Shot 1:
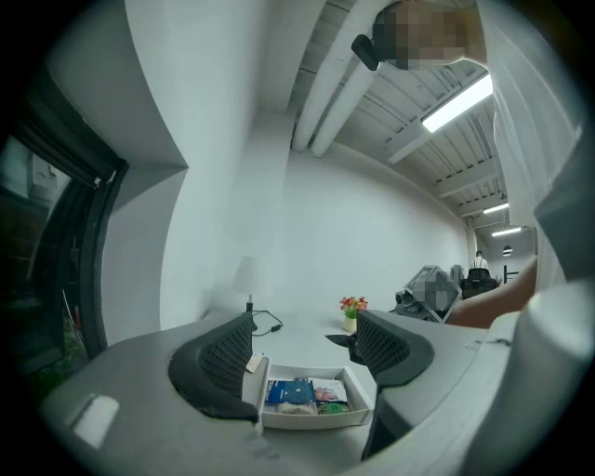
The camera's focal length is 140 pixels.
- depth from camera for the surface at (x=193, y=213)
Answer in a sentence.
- The surface at (x=193, y=213) lies at roughly 456 millimeters from the camera.
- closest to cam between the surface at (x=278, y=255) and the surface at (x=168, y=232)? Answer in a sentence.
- In the comparison between the surface at (x=278, y=255) and the surface at (x=168, y=232), the closer to the camera is the surface at (x=168, y=232).
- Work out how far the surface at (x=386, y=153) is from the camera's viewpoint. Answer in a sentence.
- In this image, the depth of the surface at (x=386, y=153) is roughly 1756 millimeters.
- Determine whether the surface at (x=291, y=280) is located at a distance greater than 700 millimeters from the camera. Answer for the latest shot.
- Yes
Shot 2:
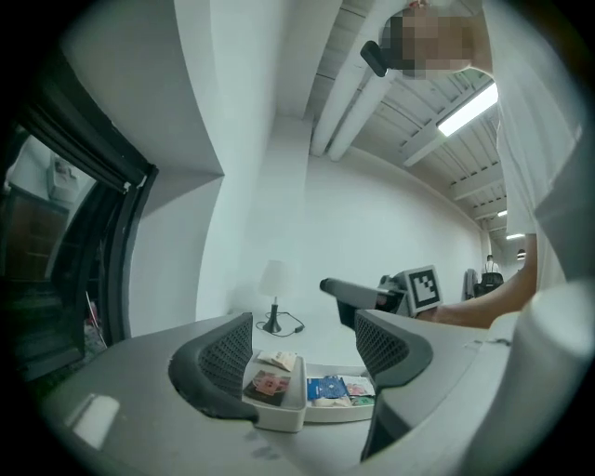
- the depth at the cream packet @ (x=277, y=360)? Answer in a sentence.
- The z-distance from the camera to the cream packet @ (x=277, y=360) is 302 millimeters.
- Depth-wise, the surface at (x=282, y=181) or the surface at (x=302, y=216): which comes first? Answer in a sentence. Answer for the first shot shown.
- The nearer to the camera, of the surface at (x=282, y=181) and the surface at (x=302, y=216), is the surface at (x=282, y=181).
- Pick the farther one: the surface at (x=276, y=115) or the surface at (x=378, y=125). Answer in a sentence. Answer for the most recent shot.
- Of the surface at (x=276, y=115) and the surface at (x=378, y=125), the more distant from the viewpoint is the surface at (x=378, y=125).
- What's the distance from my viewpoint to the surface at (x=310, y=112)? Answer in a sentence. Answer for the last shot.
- The distance between the lens and the surface at (x=310, y=112) is 1300 millimeters.
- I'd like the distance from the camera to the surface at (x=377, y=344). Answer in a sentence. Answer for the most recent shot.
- The depth of the surface at (x=377, y=344) is 76 millimeters.
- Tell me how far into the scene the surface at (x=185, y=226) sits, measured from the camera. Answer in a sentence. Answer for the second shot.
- The distance between the lens and the surface at (x=185, y=226) is 354 millimeters.
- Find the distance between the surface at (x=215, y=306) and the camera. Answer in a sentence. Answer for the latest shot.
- The surface at (x=215, y=306) lies at roughly 503 millimeters from the camera.
